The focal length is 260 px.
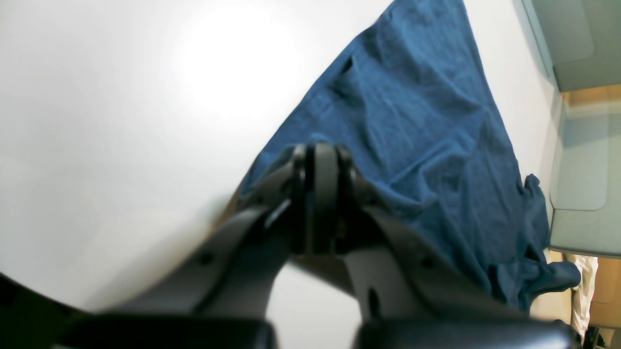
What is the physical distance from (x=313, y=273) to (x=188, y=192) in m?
0.105

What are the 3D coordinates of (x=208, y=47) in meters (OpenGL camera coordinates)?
(-0.067, 0.081, -0.164)

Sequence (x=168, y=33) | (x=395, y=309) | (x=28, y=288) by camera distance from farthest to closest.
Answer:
1. (x=168, y=33)
2. (x=28, y=288)
3. (x=395, y=309)

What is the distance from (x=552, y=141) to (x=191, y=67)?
74.5 cm

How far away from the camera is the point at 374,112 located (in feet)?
0.775

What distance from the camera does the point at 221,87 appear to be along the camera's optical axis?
6.57 inches

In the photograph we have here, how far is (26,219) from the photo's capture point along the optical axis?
0.377ft

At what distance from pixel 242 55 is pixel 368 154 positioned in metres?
0.125

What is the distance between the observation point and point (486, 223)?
1.137ft

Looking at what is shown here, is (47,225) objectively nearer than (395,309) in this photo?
No

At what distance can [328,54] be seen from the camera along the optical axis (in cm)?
21.8

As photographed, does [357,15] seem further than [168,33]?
Yes

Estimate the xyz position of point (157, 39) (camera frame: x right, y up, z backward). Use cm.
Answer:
(-9.0, 7.8, -14.8)

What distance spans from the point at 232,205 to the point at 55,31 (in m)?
0.122

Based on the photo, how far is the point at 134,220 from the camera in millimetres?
138

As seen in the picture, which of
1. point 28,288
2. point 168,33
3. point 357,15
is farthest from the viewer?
point 357,15

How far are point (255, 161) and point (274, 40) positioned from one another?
9.0 centimetres

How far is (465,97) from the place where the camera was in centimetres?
31.4

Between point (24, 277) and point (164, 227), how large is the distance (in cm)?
5.7

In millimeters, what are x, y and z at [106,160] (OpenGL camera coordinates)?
(-106, 9, -132)

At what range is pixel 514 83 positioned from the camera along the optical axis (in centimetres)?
46.5

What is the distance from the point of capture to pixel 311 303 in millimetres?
195

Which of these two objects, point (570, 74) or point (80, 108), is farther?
point (570, 74)
